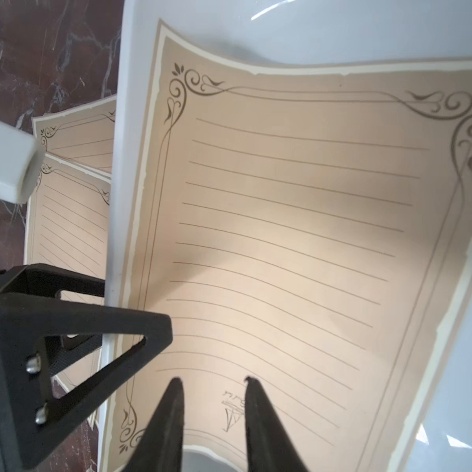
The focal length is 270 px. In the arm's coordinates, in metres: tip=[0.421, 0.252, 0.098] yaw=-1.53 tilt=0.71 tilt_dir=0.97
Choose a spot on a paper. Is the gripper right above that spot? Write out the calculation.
Paper: pixel (321, 185)
Going straight down, the gripper lands at: (290, 318)
Offset right in the picture ≈ 0.017 m
Offset up in the picture ≈ 0.073 m
Picture right, in the arm's axes = (cos(yaw), sin(yaw)) = (cos(-1.53), sin(-1.53)) = (0.041, -0.999)
Picture up, in the arm's axes = (-sin(yaw), cos(yaw)) = (0.999, 0.041)
Move = offset right × picture right + offset up × picture up = 0.017 × (0.041, -0.999) + 0.073 × (0.999, 0.041) = (0.074, -0.014) m
New position = tip + move = (0.421, 0.252) + (0.074, -0.014) = (0.495, 0.238) m
Distance to move = √(0.074² + (-0.014)²) = 0.075 m
Lined up (within 0.02 m)? 0.075 ≥ 0.02, so no
